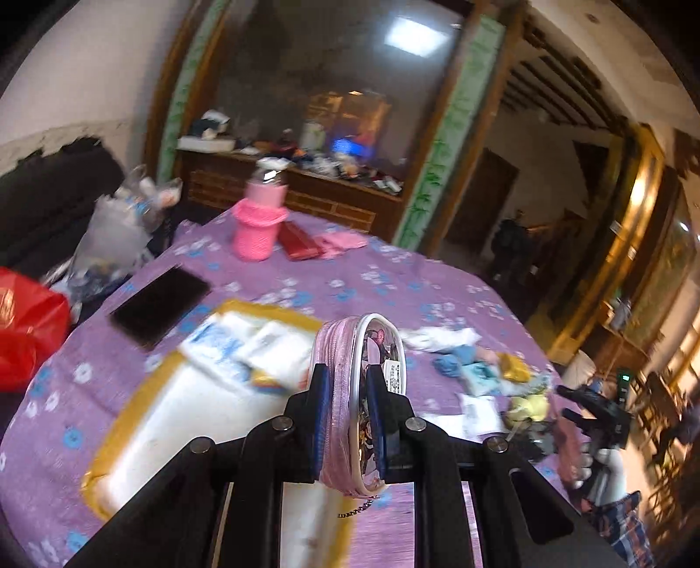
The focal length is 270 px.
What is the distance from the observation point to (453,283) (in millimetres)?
745

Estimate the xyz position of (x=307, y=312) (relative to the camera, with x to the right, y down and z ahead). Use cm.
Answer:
(-5.8, 1.5, 41.1)

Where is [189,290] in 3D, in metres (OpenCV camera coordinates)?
(-0.221, -0.017, 0.337)

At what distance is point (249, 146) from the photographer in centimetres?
119.0

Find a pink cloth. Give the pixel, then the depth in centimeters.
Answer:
[341,240], 62.2 centimeters

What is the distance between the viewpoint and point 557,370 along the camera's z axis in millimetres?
1876

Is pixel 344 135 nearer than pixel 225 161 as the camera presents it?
No

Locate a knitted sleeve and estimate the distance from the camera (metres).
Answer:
(258, 227), 0.442 metres

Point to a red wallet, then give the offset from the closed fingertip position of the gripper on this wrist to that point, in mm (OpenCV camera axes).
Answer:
(298, 243), offset (-101, -162, 431)

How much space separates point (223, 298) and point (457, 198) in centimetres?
130.6

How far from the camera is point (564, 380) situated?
1839mm

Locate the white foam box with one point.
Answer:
[184,415]

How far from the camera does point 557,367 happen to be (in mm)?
1865

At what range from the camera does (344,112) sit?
3.793ft

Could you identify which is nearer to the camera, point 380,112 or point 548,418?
point 548,418

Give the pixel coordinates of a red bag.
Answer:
[26,323]

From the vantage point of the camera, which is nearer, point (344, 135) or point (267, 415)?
point (267, 415)

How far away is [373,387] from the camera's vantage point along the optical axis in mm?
98

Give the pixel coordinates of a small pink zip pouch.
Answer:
[357,393]

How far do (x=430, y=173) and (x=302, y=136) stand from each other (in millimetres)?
723

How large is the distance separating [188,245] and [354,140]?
1155 millimetres

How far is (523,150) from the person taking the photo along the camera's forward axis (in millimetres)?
3055

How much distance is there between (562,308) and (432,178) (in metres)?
1.62
